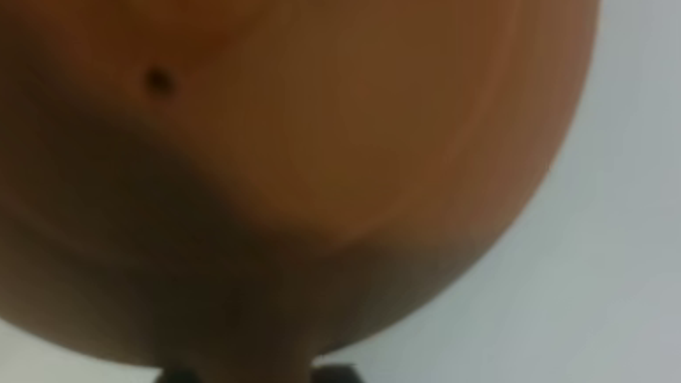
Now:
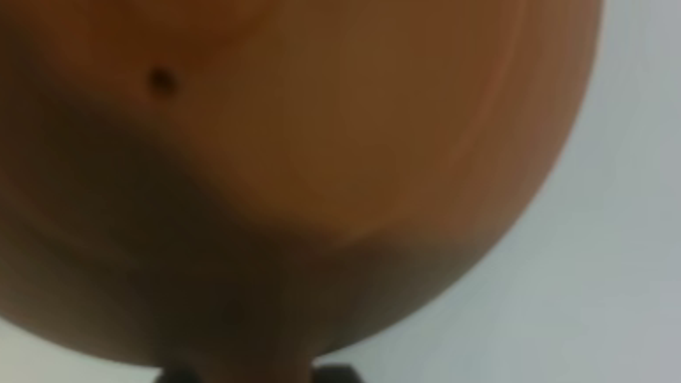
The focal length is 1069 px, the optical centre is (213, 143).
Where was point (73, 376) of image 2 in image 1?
[82, 381]
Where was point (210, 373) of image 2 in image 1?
on the gripper
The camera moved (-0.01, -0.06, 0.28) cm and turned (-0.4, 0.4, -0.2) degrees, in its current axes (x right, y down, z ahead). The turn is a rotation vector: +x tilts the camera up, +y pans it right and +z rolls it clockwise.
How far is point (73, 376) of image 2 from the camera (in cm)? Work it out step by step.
Match in image 1: (82, 381)
Lens distortion: small
Without the rotation = (82, 381) rotated by (0.4, -0.4, 0.2) degrees = (74, 373)
Parallax in y = 373 - 376 = -3 px, too small to triangulate
Depth by eye: about 34.0 cm
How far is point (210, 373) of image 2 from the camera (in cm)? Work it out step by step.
Match in image 1: it moves with the camera, so can't triangulate
Depth by eye: about 11.2 cm
